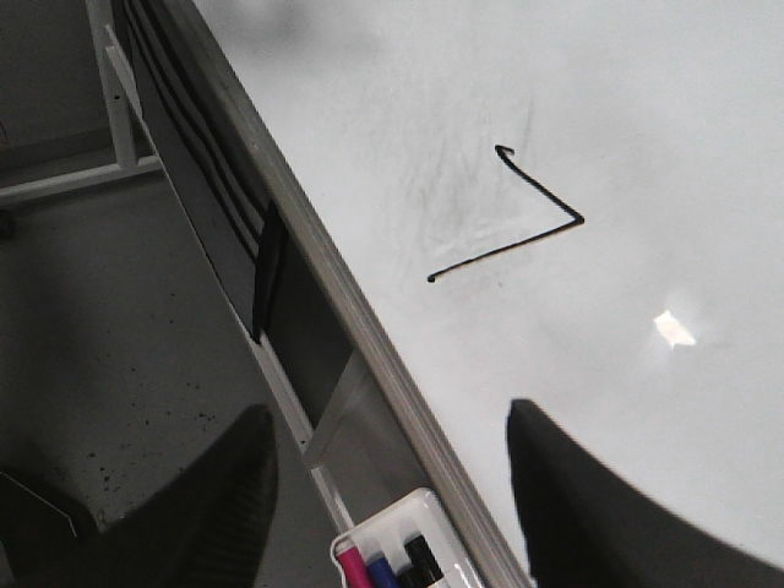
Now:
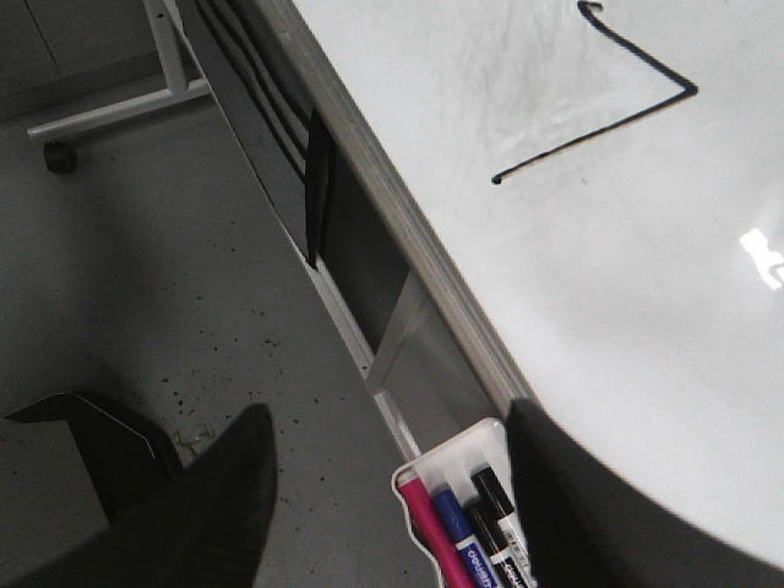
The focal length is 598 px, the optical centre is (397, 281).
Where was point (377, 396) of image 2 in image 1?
[314, 470]
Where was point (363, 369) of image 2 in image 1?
[301, 443]
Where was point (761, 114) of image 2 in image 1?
[629, 242]
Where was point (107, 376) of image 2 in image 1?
[29, 450]
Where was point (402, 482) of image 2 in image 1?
[340, 550]
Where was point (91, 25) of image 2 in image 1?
[45, 100]
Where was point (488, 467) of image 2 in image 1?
[420, 535]
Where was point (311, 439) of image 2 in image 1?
hidden
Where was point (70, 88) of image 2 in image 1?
[16, 158]
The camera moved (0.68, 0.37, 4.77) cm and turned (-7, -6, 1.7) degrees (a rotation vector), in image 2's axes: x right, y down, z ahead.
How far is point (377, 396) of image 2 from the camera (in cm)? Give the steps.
Same point in image 1: (314, 470)
Lens distortion: small
Corrected for the turn = (314, 470) rotated by (7, 6, -1.7) degrees = (383, 392)
Shift in x = 383 - 377 = 6 px, too small to triangulate
Estimated depth: about 66.2 cm
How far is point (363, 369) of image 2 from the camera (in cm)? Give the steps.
Same point in image 1: (301, 443)
Lens distortion: small
Corrected for the turn = (301, 443) rotated by (7, 6, -1.7) degrees = (370, 367)
Shift in x = 370 - 363 = 7 px, too small to triangulate
Estimated depth: about 68.6 cm
